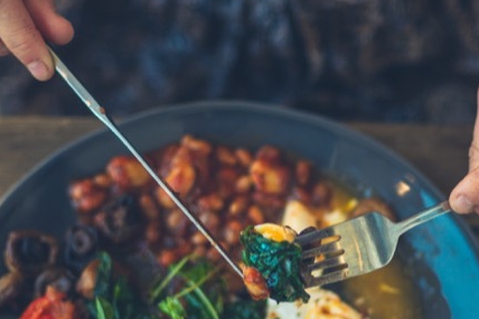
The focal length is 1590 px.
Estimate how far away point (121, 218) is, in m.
0.812
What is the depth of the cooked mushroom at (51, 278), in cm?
80.0
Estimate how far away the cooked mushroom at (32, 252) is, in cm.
80.4
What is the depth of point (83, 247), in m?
0.811
